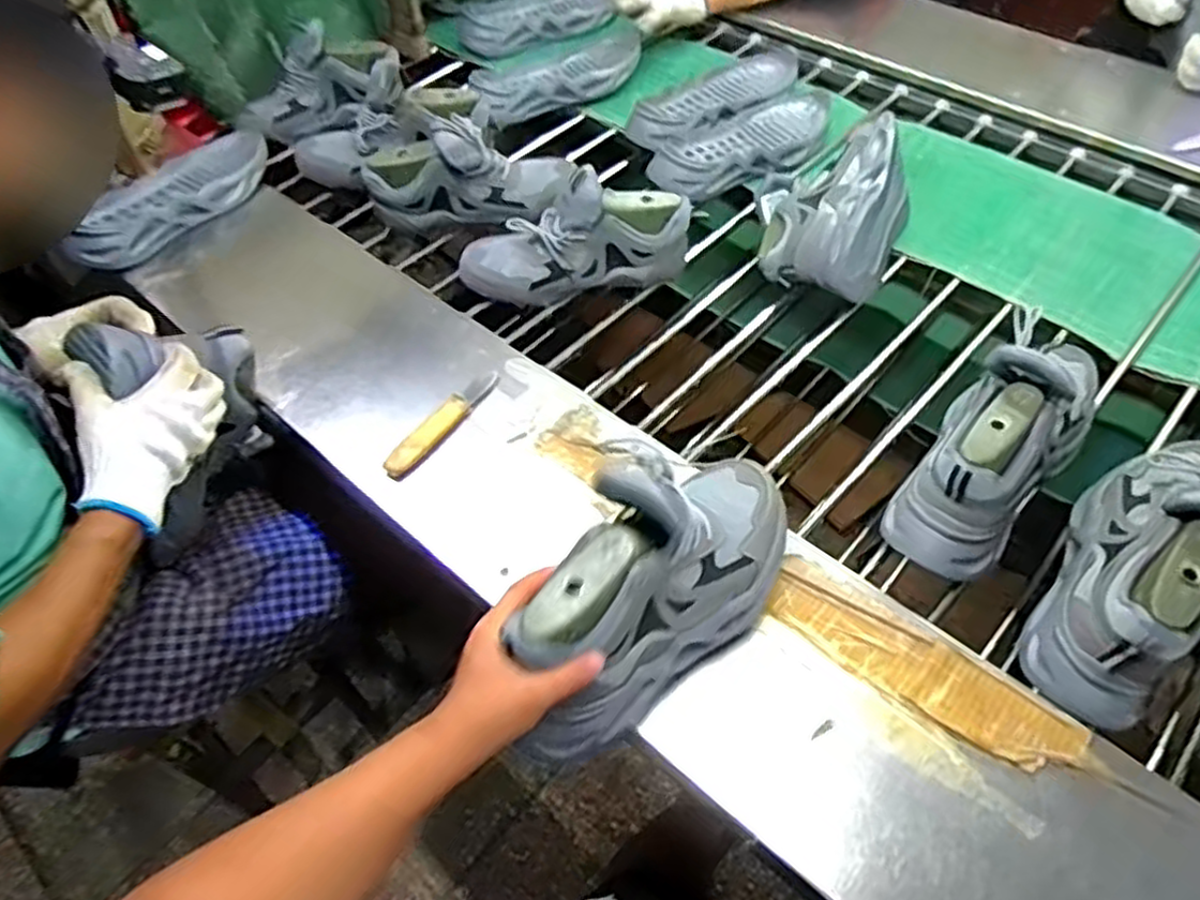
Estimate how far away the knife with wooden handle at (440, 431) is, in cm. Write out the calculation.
Edge pixels: (389, 477), (494, 372)
Actual size across the view ≈ 15.7 cm
Apparent size = √((494 − 389)² + (477 − 372)²) = 148 px
Focal length ≈ 790 px
Depth = focal length × actual size ÷ apparent size = 790 × 15.7 ÷ 148 = 83.8 cm
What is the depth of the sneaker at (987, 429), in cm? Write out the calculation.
Edge pixels: (1076, 345), (921, 567)
Actual size across the view ≈ 25.4 cm
Apparent size = √((1076 − 921)² + (567 − 345)²) = 271 px
Depth = focal length × actual size ÷ apparent size = 790 × 25.4 ÷ 271 = 74.0 cm
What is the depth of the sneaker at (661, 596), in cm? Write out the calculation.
Edge pixels: (728, 459), (546, 766)
Actual size across the view ≈ 27.2 cm
Apparent size = √((728 − 546)² + (766 − 459)²) = 357 px
Depth = focal length × actual size ÷ apparent size = 790 × 27.2 ÷ 357 = 60.2 cm
